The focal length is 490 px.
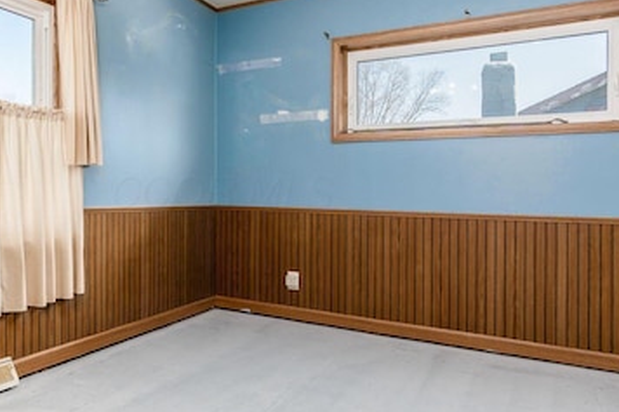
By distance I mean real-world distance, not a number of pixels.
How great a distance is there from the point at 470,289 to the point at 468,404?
41.5 inches

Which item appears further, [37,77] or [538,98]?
[538,98]

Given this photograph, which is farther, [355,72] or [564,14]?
[355,72]

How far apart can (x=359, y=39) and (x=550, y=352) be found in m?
2.41

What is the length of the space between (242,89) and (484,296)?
7.85 feet

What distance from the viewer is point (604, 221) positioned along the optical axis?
10.5ft

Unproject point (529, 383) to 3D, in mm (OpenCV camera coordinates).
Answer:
(1130, 938, 2882)

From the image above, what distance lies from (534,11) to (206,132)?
2453 mm

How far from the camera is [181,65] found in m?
3.71

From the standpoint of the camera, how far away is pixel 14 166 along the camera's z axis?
2.30 m

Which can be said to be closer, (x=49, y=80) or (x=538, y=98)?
(x=49, y=80)

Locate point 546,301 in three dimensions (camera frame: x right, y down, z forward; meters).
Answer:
(1.40, 0.58, 3.32)

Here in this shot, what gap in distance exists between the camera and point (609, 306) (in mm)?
3207

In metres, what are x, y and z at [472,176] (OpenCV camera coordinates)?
(1.03, -0.20, 3.46)

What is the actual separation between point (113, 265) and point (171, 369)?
835 millimetres

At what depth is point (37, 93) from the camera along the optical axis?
259 cm

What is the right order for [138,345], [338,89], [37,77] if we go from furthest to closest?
[338,89] > [138,345] > [37,77]

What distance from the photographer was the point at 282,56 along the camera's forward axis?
394 cm

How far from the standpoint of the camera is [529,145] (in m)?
3.33

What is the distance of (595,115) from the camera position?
3256mm

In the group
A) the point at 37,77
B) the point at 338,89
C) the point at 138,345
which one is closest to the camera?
the point at 37,77

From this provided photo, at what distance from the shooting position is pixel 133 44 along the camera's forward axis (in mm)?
3195

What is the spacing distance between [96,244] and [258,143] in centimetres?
163
